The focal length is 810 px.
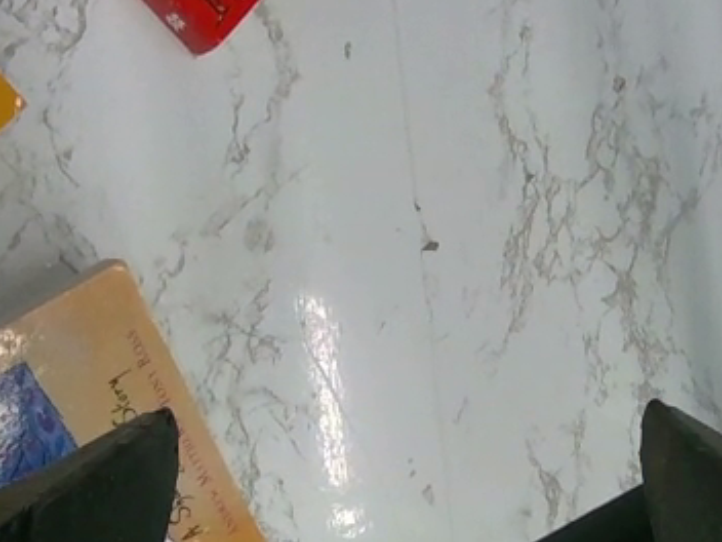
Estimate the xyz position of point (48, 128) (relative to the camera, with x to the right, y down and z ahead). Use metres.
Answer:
(-0.095, -0.043, 0.256)

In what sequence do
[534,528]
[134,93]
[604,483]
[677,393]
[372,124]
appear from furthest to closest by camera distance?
[677,393] > [604,483] > [534,528] > [372,124] > [134,93]

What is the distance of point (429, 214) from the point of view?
1.157ft

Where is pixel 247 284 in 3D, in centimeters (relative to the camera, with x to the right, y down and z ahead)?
(-4.1, 0.5, 29.6)

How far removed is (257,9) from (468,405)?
0.190 metres

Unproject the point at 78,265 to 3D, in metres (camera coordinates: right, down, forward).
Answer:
(-0.088, -0.001, 0.260)

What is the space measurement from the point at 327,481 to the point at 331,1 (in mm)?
189

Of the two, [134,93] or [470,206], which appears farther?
[470,206]

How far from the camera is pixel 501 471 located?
1.241 feet

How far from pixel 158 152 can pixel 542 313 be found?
20.9cm

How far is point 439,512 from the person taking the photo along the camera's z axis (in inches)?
13.88

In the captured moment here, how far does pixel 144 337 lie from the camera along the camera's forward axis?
25.2 centimetres

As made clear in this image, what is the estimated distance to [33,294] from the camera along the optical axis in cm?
25.1

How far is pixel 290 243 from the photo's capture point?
308 mm

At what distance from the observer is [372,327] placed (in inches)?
13.05

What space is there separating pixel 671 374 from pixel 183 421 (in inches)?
12.73

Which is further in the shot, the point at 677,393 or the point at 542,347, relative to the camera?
the point at 677,393

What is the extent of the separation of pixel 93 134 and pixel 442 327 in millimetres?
166

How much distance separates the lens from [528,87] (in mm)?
395

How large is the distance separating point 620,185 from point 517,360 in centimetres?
12.5

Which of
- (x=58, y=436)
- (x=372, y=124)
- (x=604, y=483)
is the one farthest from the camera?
(x=604, y=483)

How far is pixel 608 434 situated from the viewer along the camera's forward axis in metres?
0.432

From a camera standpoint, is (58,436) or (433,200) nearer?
(58,436)
